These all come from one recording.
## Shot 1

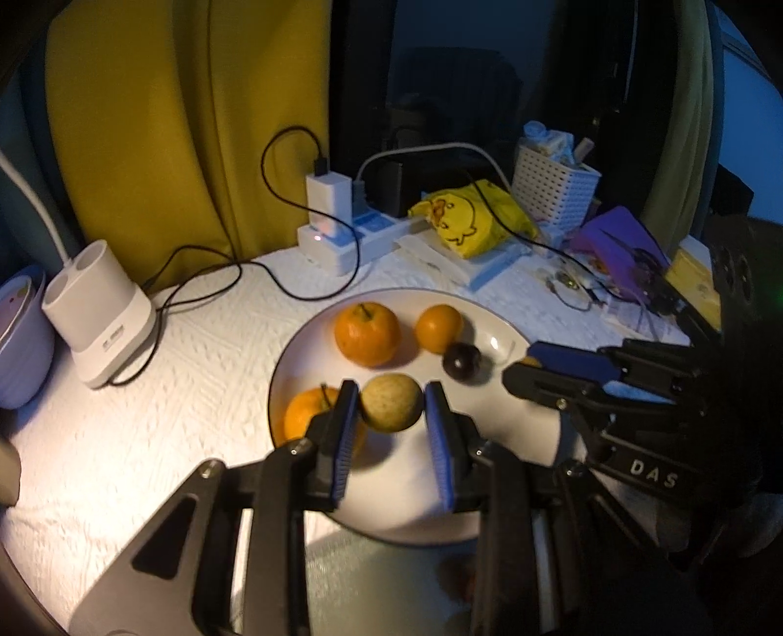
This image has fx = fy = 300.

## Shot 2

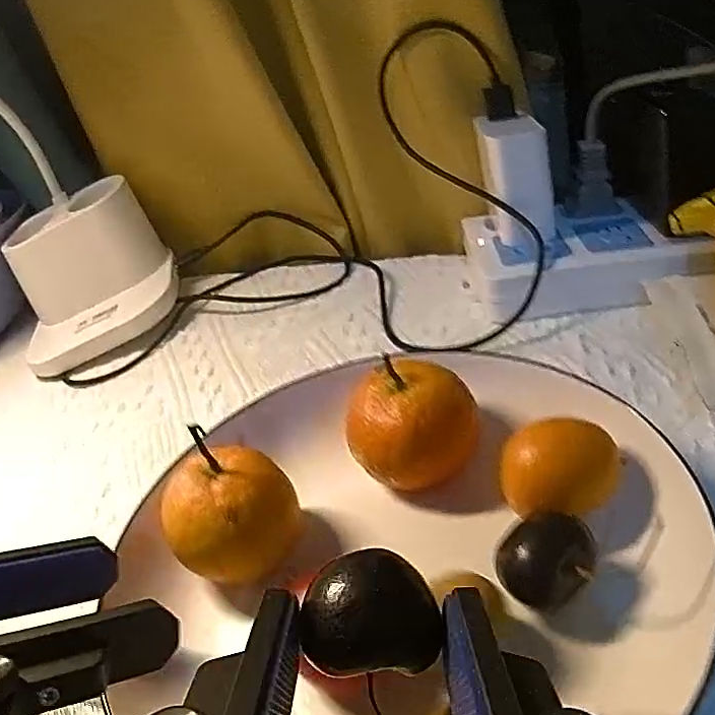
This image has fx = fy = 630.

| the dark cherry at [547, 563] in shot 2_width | 3cm |
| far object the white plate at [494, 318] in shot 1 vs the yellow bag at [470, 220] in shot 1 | the yellow bag |
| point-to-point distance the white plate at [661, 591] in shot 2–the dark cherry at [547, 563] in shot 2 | 4cm |
